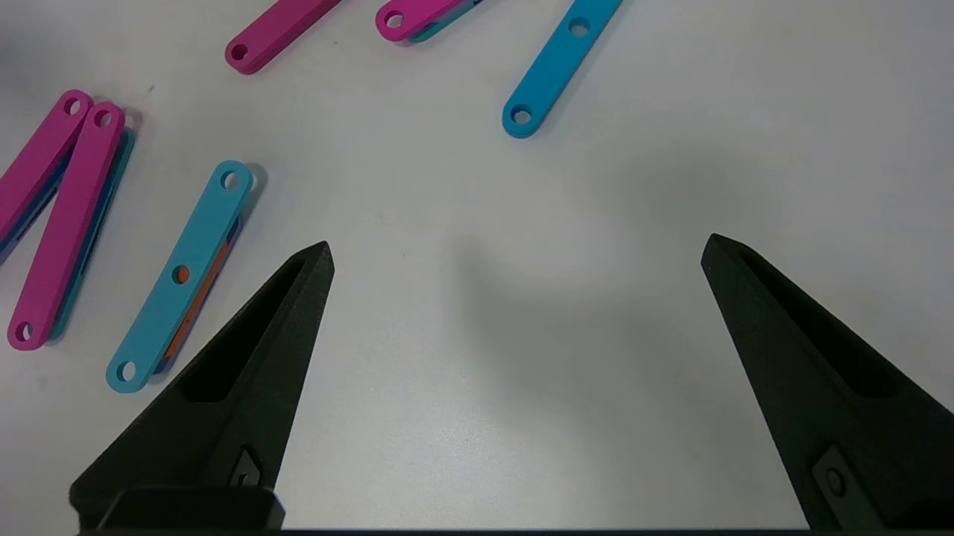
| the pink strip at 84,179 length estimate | 12.8 cm |
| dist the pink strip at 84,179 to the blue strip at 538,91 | 22.8 cm |
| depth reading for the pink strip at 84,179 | 24.0 cm |
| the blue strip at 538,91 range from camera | 22.1 cm |
